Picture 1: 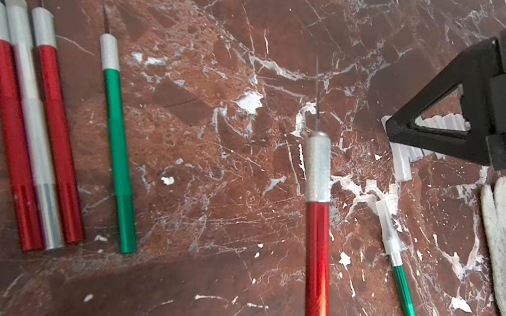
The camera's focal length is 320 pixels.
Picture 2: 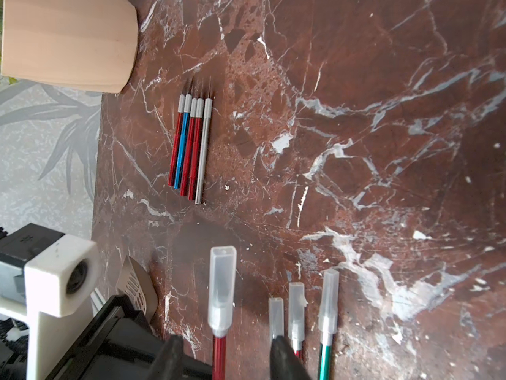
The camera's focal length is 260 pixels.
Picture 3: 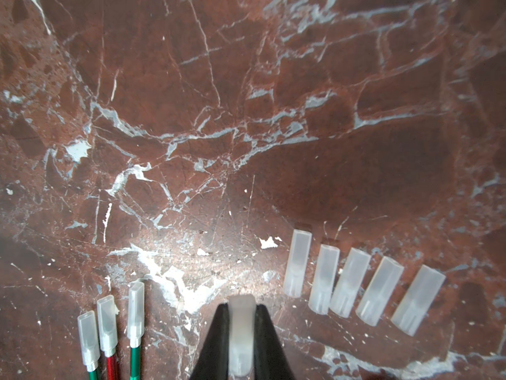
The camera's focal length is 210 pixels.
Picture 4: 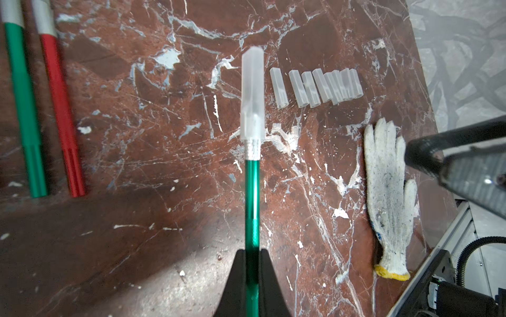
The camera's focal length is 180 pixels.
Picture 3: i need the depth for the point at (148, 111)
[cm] 14.5 centimeters.
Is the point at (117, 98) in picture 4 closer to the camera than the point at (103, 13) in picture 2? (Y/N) Y.
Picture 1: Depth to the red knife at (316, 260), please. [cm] 9.2 centimeters.
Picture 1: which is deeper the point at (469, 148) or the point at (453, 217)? The point at (453, 217).
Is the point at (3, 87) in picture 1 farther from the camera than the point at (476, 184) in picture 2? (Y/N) Y.
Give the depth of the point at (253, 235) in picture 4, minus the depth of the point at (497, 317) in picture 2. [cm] -5.3 centimeters.
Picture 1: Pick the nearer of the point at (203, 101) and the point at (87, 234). The point at (87, 234).
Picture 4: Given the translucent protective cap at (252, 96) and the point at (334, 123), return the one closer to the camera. The translucent protective cap at (252, 96).
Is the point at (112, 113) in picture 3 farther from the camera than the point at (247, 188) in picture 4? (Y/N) Y.
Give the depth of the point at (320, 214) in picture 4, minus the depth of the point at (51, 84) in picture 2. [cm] -20.3 centimeters.
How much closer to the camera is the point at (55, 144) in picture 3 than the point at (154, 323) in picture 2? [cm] 21.6 centimeters.
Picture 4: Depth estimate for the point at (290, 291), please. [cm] 17.4 centimeters.
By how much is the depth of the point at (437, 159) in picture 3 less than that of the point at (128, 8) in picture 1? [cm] 8.7 centimeters.
